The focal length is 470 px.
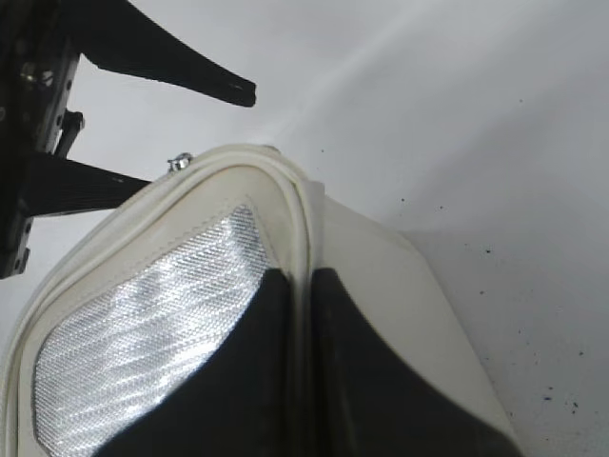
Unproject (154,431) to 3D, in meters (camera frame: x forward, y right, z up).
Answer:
(0.059, -0.019, -0.028)

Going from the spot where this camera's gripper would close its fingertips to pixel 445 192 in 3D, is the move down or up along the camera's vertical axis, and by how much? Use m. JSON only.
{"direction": "up", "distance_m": 0.035}

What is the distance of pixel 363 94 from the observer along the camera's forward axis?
0.27 meters

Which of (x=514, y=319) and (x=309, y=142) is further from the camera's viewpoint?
(x=309, y=142)

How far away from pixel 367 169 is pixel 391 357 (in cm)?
19.3

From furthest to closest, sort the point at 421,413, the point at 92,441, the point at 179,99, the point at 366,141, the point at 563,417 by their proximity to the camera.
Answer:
the point at 179,99 > the point at 366,141 > the point at 563,417 > the point at 92,441 > the point at 421,413

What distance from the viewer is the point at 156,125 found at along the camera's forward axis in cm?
38.1

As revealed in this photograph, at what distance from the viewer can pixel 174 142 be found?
0.37 meters

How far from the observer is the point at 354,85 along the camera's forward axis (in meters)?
0.28

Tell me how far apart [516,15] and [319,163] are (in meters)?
0.13

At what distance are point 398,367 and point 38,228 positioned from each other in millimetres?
488

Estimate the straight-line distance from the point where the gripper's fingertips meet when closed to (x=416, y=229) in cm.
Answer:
13.8

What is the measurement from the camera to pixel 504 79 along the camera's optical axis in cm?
22.8

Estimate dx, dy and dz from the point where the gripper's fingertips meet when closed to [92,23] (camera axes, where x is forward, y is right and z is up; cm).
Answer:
(5.1, -7.7, 9.4)

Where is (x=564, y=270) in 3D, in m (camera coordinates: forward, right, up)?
(0.205, 0.113, -0.026)

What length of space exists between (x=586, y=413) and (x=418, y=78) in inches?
6.95

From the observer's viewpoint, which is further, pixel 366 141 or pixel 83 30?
pixel 366 141

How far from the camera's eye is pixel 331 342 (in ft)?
0.28

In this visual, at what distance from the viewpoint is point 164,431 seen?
0.06 meters

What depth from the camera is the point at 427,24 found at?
0.25 metres

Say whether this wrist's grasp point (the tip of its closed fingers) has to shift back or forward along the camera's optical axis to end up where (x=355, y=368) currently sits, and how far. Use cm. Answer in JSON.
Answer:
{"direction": "back", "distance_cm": 4.6}

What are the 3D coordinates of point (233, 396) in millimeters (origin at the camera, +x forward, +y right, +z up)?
(68, -11, -27)

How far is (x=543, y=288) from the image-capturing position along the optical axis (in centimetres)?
20.9

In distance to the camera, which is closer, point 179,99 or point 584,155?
point 584,155

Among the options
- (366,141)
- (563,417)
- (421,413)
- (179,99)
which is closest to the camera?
(421,413)

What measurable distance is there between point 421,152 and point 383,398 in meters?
0.20

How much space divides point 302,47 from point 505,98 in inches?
5.32
